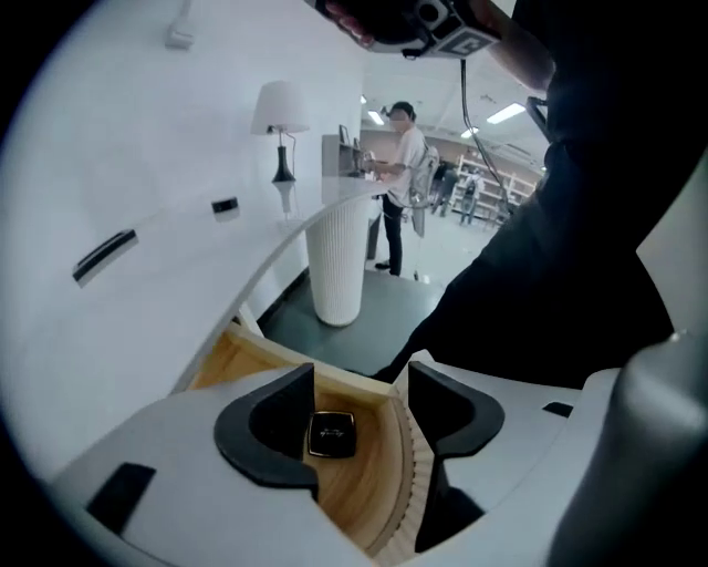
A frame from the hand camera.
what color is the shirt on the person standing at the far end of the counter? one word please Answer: white
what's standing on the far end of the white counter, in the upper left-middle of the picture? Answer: it's a table lamp with a white shade and a dark base.
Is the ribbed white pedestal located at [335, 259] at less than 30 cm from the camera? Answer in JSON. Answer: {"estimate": false}
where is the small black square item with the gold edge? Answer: in the open wooden drawer
